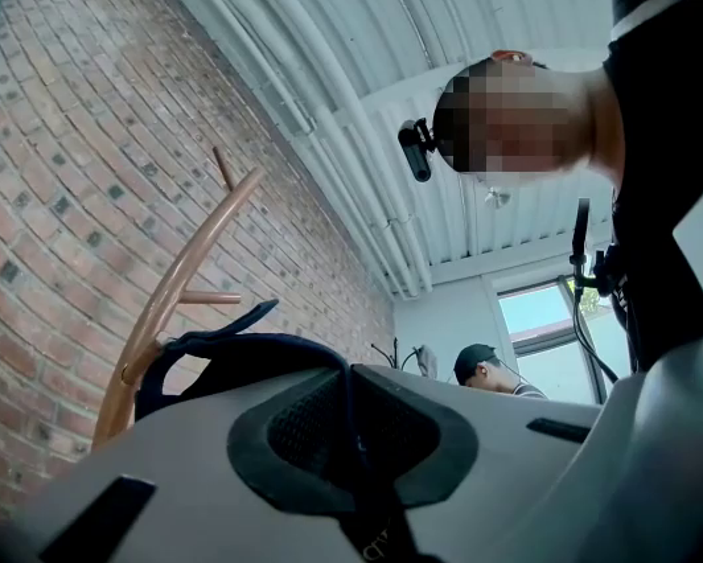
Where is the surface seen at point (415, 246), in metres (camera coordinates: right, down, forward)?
(0.536, -0.290, 1.611)

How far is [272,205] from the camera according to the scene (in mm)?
801

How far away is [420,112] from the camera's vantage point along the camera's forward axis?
1.09 meters

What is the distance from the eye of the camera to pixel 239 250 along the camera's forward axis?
61.1 cm

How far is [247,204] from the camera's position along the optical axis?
0.67 meters

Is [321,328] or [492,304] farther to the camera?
[492,304]

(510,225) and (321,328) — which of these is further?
(510,225)

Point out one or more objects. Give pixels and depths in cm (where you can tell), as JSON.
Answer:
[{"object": "coat stand", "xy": [175, 291], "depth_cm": 18.8}, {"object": "cap", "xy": [233, 354]}]

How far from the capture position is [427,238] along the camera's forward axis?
2110 mm

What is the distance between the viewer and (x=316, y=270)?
1033 mm

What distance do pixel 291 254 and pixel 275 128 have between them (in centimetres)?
74.2

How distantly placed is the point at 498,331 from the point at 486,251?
0.96m

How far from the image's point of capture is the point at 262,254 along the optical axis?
704 mm

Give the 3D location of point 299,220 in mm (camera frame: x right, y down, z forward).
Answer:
(-266, -314, 969)

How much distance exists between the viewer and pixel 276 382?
0.281 feet

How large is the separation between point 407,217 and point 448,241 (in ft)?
3.33

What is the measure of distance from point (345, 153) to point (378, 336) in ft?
4.68
